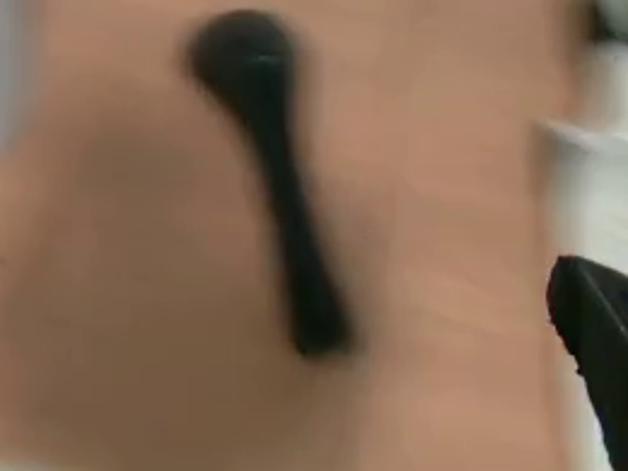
- Depth estimate for point (271, 165), please.
[A] 130 mm [B] 61 mm [C] 278 mm [D] 28 mm
- [C]
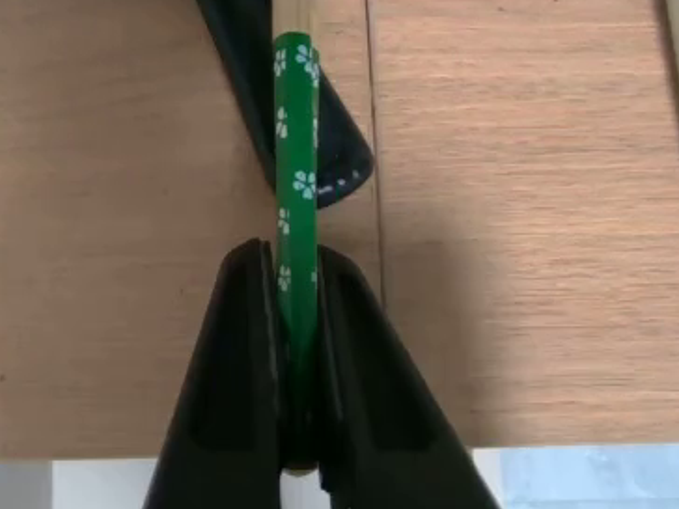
- Depth estimate for point (590, 429), please.
[A] 286 mm [B] 91 mm [C] 162 mm
- [C]
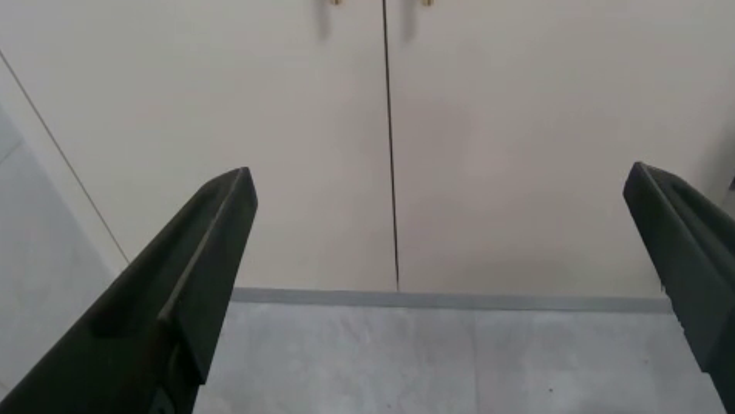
- Depth estimate for point (473, 345), please.
[A] 1232 mm [B] 800 mm
- [B]
